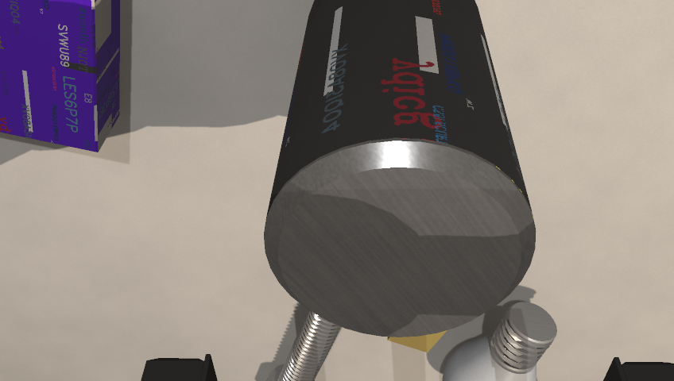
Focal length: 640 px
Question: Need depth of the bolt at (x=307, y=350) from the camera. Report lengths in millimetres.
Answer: 343

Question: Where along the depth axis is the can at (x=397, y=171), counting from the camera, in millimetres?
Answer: 137

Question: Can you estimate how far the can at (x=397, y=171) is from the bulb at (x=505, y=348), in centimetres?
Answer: 20.9

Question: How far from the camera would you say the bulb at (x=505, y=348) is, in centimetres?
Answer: 31.6

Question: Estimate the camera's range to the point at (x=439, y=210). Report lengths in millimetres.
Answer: 144

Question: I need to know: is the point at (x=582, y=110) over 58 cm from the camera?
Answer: No

